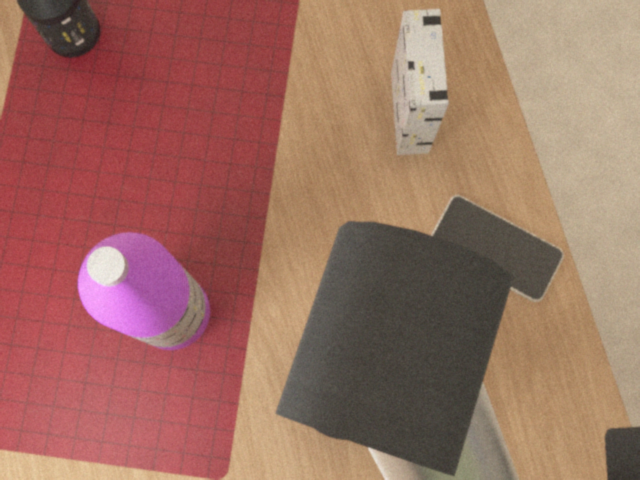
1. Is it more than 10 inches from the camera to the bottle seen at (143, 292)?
yes
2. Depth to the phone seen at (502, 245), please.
39.5 inches
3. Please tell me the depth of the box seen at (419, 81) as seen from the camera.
34.4 inches
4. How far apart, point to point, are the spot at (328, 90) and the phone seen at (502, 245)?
11.1 inches
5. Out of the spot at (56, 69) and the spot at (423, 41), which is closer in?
the spot at (423, 41)
